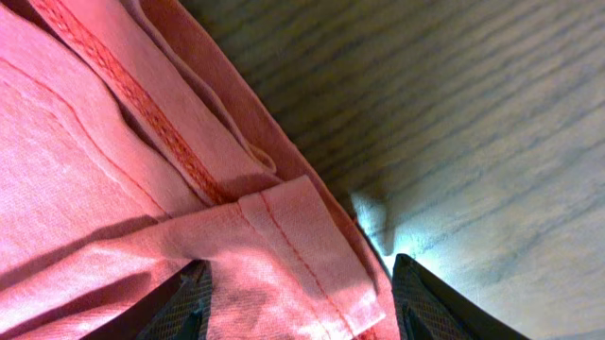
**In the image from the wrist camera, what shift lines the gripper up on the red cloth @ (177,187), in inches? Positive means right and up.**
[-1.4, 1.2]

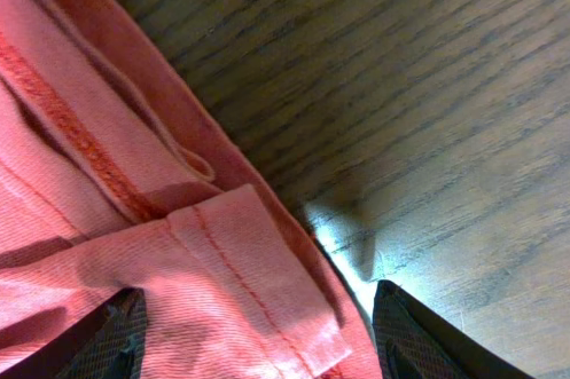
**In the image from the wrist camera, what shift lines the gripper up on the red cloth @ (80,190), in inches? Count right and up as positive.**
[-1.6, 1.2]

